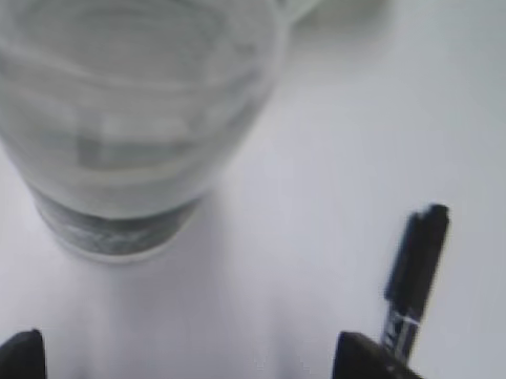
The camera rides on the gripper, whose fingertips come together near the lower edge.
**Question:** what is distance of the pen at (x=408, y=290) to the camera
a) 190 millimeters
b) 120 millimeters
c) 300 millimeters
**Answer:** a

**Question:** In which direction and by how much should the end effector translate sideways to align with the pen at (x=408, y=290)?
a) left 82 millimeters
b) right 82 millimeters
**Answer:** b

